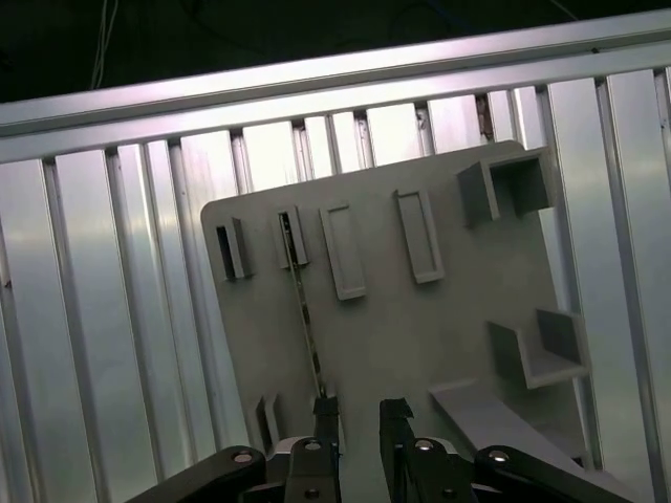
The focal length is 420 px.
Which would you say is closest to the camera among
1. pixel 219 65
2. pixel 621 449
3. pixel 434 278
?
pixel 434 278

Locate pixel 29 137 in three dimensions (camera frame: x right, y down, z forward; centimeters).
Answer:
(-19.2, -7.5, 25.8)

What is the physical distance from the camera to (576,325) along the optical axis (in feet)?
0.734

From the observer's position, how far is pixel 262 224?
255 mm

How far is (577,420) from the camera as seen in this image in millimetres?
260

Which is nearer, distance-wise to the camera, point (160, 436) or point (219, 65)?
point (160, 436)

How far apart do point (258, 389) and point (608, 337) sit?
0.748ft

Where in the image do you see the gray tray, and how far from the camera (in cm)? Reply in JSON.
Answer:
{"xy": [440, 347], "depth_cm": 25.7}

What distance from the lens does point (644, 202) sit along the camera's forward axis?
0.881 feet

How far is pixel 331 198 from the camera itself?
254mm

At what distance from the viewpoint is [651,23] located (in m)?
0.266

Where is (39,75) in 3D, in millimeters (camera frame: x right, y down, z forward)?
(-770, -470, 1066)

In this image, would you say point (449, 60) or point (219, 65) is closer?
point (449, 60)

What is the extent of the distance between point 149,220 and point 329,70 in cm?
14.9

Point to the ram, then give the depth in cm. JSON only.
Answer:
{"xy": [302, 304], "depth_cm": 25.4}

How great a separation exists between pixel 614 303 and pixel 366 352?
0.546ft

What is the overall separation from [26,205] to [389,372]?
0.827 ft

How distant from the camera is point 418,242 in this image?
9.80 inches

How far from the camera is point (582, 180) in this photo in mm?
268
